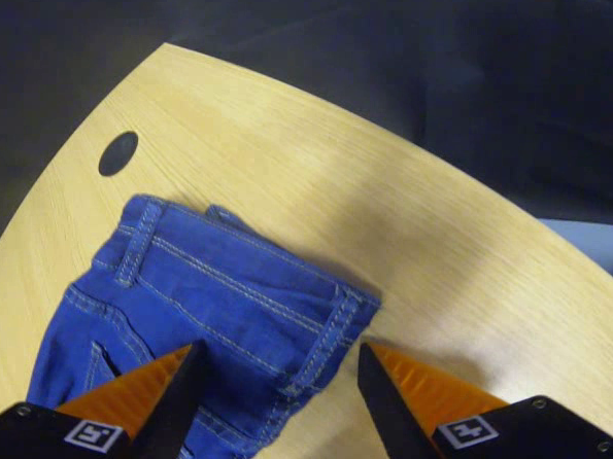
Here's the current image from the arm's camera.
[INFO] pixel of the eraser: not visible
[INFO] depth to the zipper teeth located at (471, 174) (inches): not visible
[INFO] waistband (x, y): (333, 331)
